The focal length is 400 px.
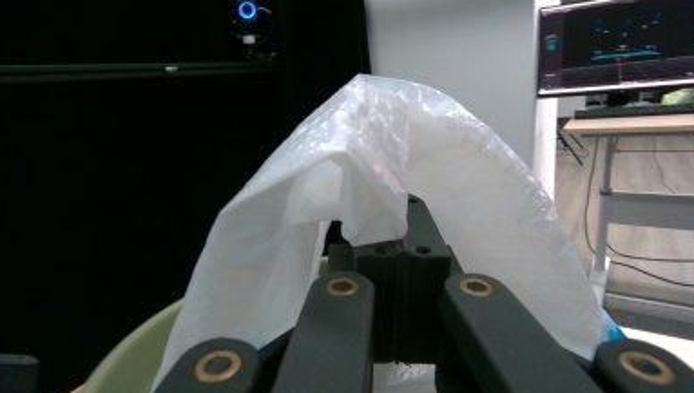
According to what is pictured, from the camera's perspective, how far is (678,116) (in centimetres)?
129.2

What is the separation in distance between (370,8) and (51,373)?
1.85 metres

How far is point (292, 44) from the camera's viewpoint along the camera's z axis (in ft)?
5.08

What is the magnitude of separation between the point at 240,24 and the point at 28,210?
0.90 m

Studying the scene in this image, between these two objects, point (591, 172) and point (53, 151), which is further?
point (591, 172)

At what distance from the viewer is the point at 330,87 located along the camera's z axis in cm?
156.9

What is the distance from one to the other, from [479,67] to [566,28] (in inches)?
13.87

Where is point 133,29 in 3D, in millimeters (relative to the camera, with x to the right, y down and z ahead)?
(-626, -489, 1158)

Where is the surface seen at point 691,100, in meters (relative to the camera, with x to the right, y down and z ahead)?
(1.213, -0.339, 1.370)

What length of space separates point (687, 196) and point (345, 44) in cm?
145.1

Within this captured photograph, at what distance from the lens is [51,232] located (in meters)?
1.04

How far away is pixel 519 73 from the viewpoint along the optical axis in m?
1.64

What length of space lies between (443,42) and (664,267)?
1.43m

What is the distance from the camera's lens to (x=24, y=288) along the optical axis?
1.01 meters

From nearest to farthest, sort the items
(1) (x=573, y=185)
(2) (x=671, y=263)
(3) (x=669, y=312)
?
(3) (x=669, y=312), (2) (x=671, y=263), (1) (x=573, y=185)

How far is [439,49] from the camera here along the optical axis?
1.76 meters

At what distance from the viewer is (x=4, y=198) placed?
953 mm

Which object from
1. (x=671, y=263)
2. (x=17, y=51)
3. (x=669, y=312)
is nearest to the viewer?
(x=17, y=51)

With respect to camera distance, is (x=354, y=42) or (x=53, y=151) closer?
(x=53, y=151)

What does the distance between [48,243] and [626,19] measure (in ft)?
6.72

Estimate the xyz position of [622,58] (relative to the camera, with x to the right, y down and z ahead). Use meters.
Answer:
(1.065, -0.533, 1.507)

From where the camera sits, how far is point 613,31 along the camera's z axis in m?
1.49

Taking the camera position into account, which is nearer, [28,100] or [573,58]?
[28,100]
